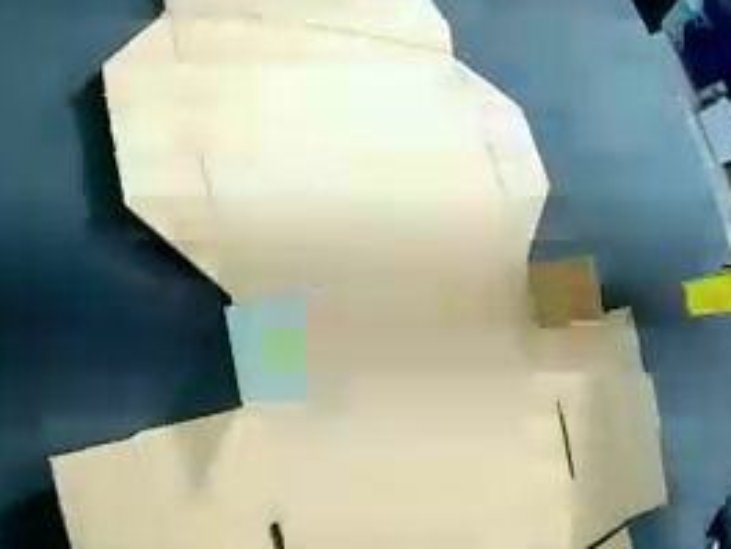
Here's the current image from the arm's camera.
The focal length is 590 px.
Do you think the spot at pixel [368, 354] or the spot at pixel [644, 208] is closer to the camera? The nearer one is the spot at pixel [368, 354].
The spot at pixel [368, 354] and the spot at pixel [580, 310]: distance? Close to 13.9 centimetres.
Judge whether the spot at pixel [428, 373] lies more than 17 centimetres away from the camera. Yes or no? Yes.
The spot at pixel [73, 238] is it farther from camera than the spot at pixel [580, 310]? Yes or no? No.
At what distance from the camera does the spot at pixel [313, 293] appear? Maybe 23.7 centimetres.
